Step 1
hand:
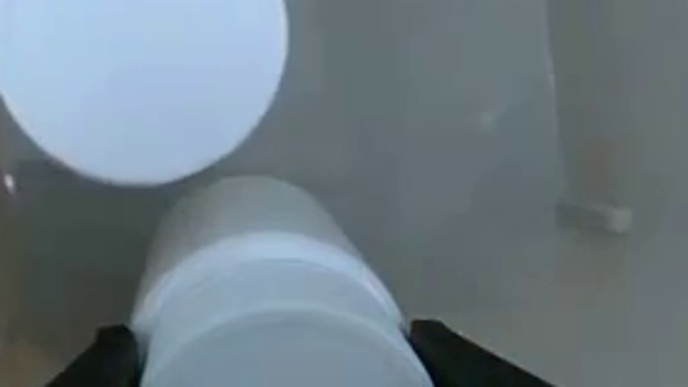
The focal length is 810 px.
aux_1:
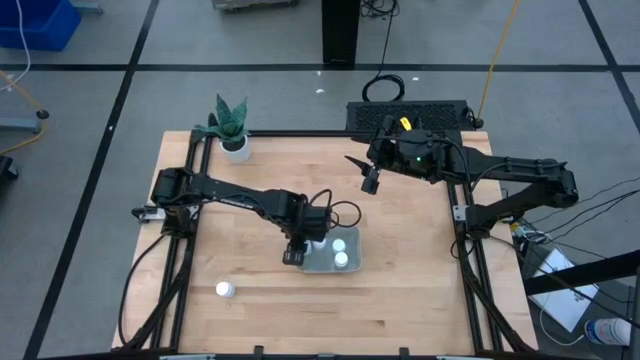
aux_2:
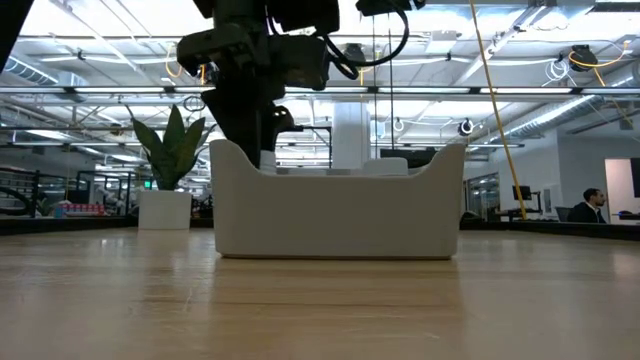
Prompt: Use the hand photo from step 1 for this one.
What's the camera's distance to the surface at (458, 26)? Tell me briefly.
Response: 7.1 inches, roughly.

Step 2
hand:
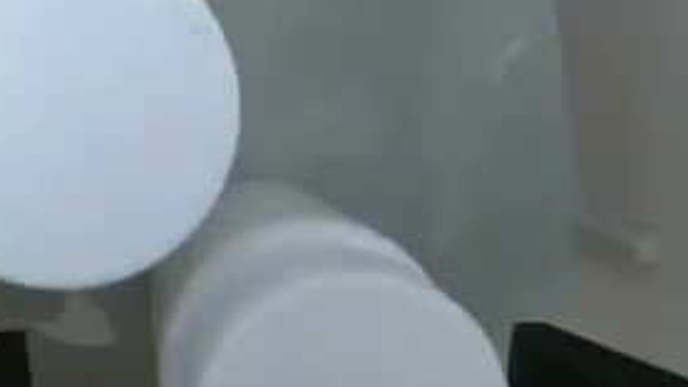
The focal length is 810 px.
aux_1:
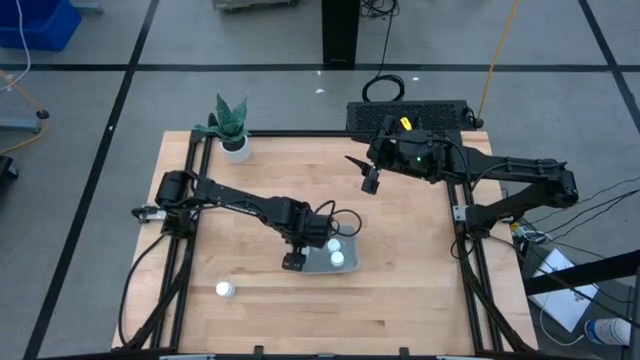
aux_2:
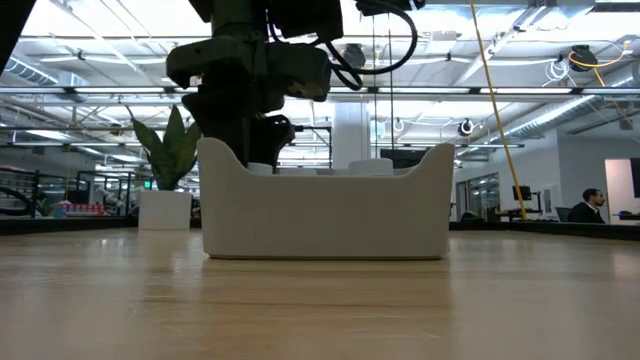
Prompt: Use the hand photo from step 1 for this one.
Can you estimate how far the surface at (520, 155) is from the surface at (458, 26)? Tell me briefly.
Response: I get 1.3 inches.

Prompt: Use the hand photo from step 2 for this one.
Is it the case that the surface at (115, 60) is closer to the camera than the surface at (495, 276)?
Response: yep

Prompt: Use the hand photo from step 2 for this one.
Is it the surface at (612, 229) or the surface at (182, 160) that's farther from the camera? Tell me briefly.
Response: The farther one is the surface at (612, 229).

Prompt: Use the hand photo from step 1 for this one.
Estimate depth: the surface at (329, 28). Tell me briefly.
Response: Maybe 6.8 inches.

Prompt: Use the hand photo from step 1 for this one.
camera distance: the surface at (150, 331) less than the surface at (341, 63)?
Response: yep

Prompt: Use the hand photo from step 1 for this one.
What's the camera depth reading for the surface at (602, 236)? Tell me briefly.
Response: The surface at (602, 236) sits about 7.4 inches away.

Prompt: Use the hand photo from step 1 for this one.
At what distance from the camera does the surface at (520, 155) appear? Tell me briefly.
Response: About 7.4 inches from the camera.

